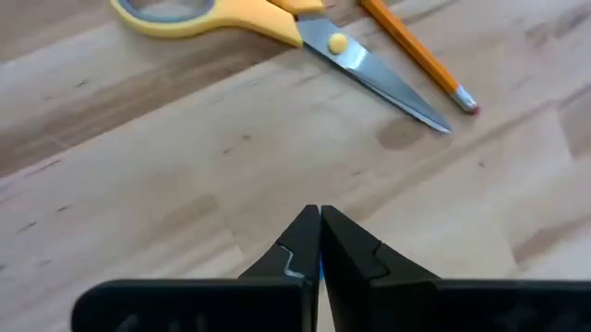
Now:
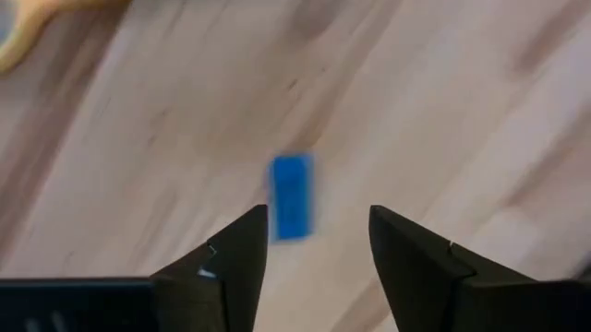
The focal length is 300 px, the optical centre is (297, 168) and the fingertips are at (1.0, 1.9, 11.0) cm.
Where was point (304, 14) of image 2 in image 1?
[390, 131]
